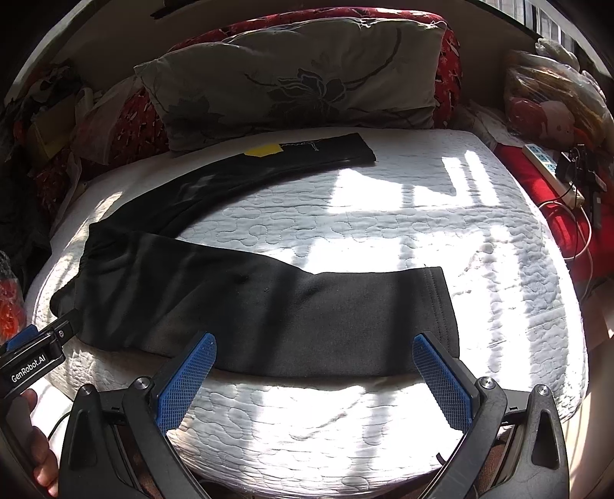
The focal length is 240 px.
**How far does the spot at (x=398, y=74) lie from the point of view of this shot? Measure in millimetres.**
About 320 mm.

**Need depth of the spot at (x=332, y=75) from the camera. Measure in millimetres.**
About 341 mm.

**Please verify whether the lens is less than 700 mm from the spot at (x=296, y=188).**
Yes.

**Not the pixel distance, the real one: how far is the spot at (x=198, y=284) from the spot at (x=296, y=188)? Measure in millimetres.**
About 175 mm.

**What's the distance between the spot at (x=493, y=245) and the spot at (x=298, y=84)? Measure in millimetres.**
About 425 mm.

